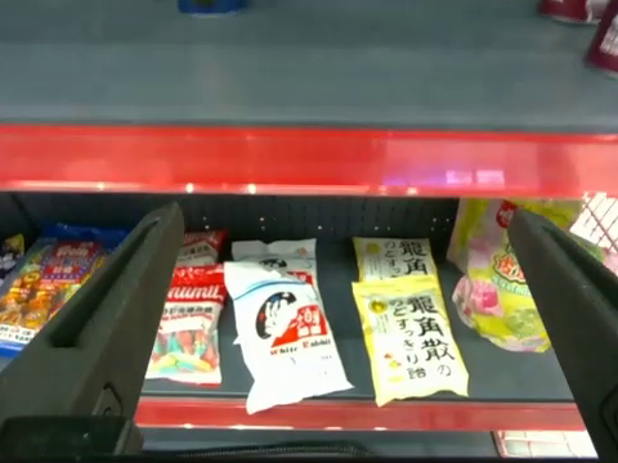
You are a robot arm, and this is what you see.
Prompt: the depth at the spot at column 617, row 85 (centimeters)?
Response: 28.6 cm

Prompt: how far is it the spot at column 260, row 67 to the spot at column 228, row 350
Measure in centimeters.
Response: 38.4 cm

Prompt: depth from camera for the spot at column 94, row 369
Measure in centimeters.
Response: 7.5 cm

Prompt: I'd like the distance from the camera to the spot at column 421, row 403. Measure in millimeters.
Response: 518 mm

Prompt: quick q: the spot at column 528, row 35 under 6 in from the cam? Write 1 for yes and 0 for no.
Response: 0

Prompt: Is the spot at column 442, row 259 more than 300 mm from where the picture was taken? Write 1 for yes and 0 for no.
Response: 1

